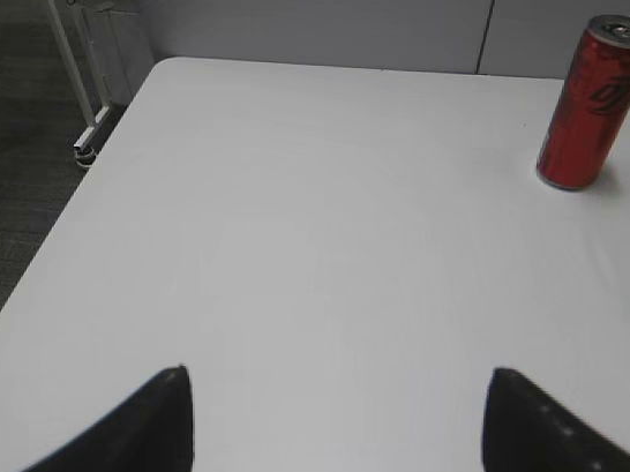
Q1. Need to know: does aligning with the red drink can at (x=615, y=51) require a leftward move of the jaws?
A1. nope

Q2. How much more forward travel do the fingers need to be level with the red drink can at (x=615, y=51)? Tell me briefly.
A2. The approach-axis offset between the TCP and the red drink can at (x=615, y=51) is 0.360 metres.

